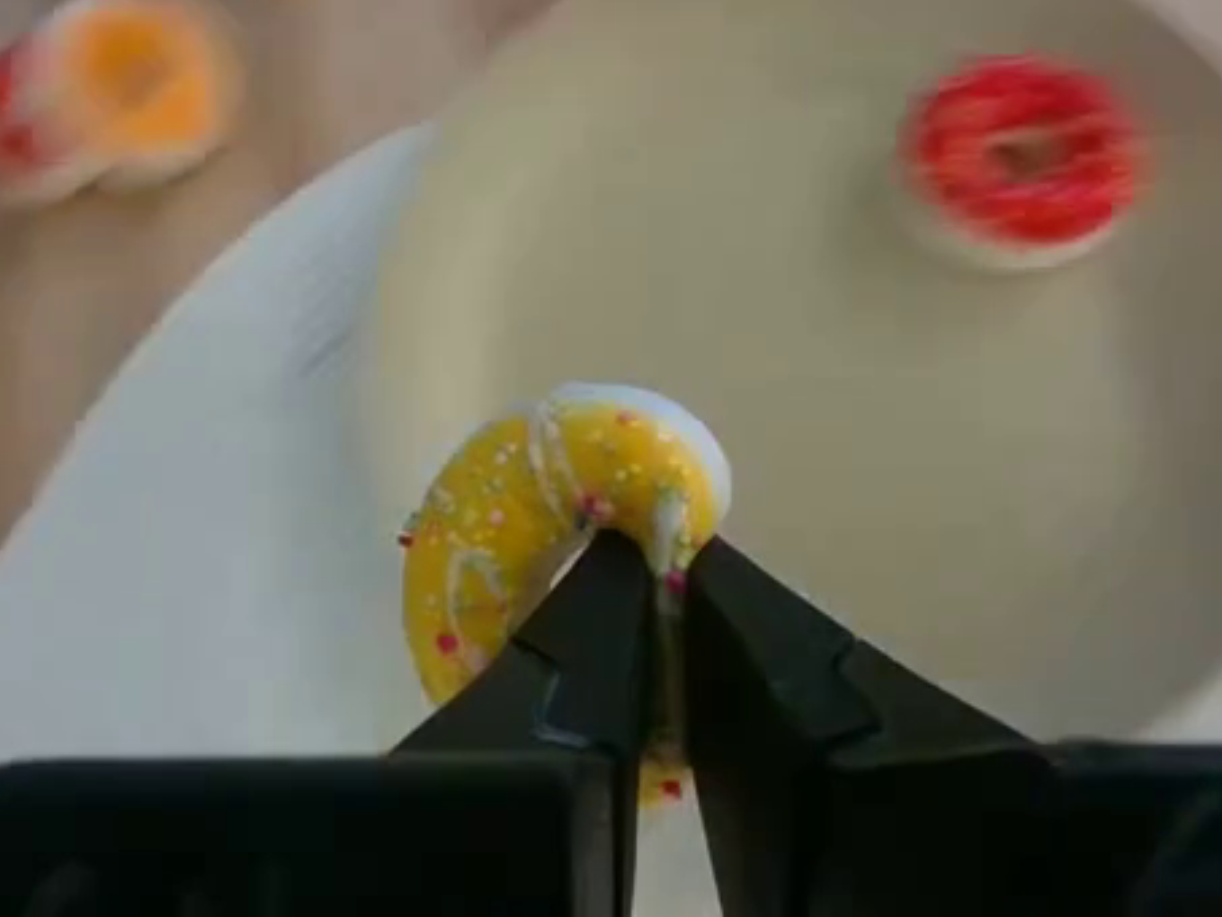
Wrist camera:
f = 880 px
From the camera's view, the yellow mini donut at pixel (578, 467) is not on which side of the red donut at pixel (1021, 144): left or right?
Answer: right
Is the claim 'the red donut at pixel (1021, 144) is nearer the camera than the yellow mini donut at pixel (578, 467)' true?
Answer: no
